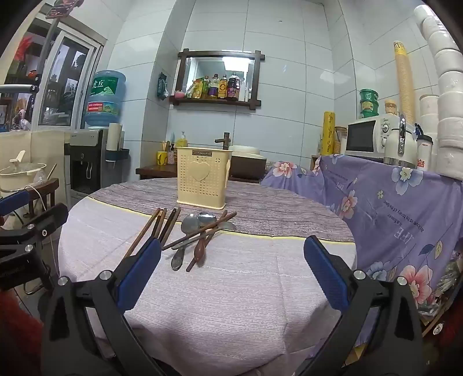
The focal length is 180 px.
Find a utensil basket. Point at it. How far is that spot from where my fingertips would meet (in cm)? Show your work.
Where the fingertips would meet: pixel (233, 235), depth ~ 12.9 cm
Utensil basket: pixel (203, 169), depth ~ 45.0 cm
Ahead = object depth - fingertip depth = 45.0 - 12.9 = 32.1 cm
Right of the fingertips ~ -7.4 cm
Down from the fingertips ~ -8.2 cm
Total distance = sqrt(ahead**2 + right**2 + down**2) = sqrt(32.1**2 + (-7.4)**2 + (-8.2)**2) = 33.9 cm
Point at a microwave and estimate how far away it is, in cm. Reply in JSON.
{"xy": [367, 135], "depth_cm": 78.2}
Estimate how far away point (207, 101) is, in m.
1.318
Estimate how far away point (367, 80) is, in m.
0.872
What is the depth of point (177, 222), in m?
0.364
